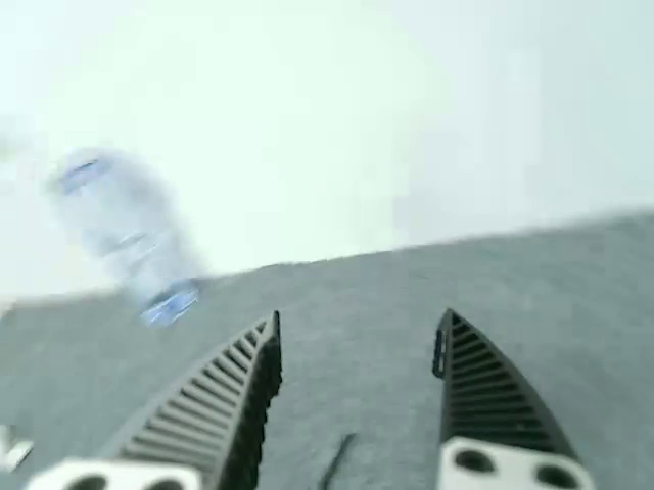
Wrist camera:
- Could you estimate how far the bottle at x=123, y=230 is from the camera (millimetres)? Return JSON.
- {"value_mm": 506}
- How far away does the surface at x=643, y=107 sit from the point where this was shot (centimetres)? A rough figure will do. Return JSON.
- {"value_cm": 48}
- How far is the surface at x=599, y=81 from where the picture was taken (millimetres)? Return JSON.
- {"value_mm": 462}
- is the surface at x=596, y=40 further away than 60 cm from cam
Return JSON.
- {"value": false}
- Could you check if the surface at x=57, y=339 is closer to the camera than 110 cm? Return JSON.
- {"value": true}
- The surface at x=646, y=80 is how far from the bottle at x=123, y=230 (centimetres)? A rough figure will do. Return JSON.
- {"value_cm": 57}
